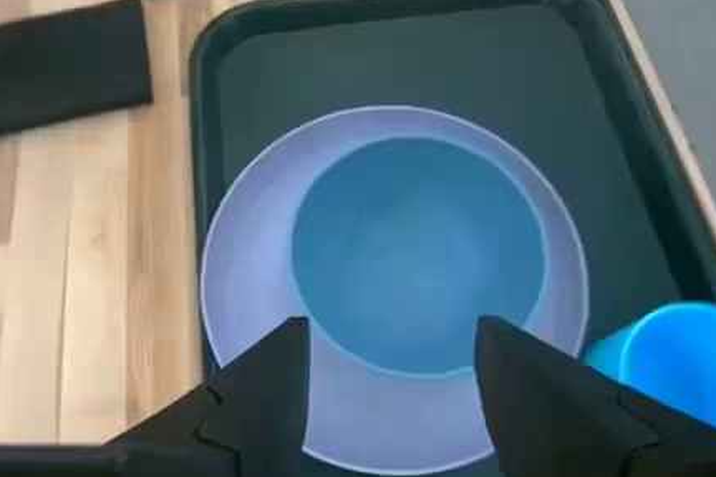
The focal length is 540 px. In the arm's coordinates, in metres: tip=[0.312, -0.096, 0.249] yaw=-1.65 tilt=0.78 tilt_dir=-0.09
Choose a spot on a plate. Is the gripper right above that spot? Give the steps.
Plate: pixel (249, 275)
Where the gripper would land: (353, 433)
Offset right in the image ~ -0.072 m
Offset up in the image ~ 0.104 m
Image right, in the arm's axes = (cos(yaw), sin(yaw)) = (cos(-1.65), sin(-1.65)) = (-0.079, -0.997)
Image up, in the arm's axes = (-sin(yaw), cos(yaw)) = (0.997, -0.079)
Move = offset right * image right + offset up * image up = -0.072 * (-0.079, -0.997) + 0.104 * (0.997, -0.079) = (0.109, 0.064) m
Target = tip + move = (0.312, -0.096) + (0.109, 0.064) = (0.421, -0.032) m
Distance to move = sqrt(0.109**2 + 0.064**2) = 0.126 m
Lined up (within 0.02 m)? 0.126 >= 0.02, so no
